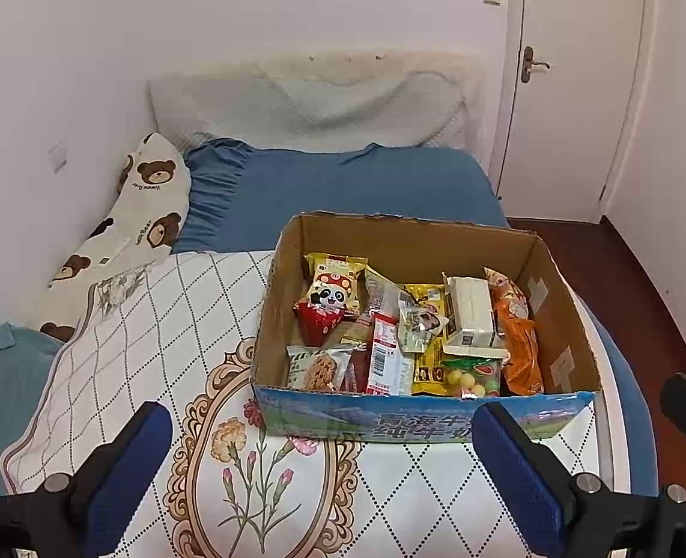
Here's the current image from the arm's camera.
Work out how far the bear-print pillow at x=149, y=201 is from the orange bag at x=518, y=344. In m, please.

1.239

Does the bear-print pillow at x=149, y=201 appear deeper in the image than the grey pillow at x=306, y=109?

no

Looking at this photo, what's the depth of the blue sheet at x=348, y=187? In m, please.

1.325

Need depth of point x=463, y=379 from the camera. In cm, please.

35.6

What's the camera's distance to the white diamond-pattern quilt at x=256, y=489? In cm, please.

32.0

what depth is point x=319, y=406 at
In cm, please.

28.5

